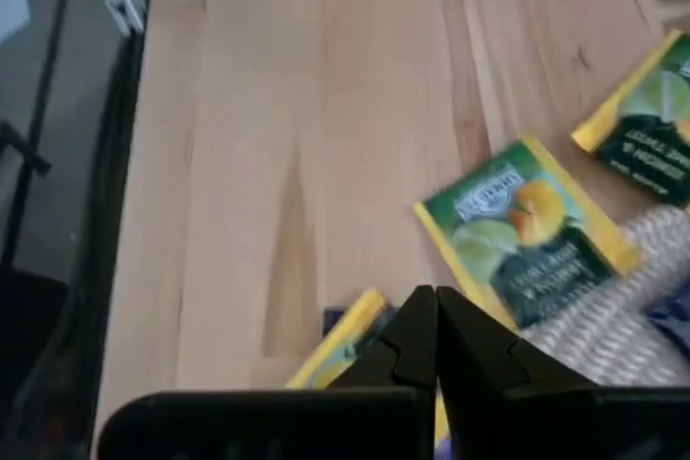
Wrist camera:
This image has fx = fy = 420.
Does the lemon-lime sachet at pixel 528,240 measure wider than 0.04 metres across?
Yes.

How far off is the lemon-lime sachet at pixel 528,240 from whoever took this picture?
It's roughly 17.6 centimetres from the lens.

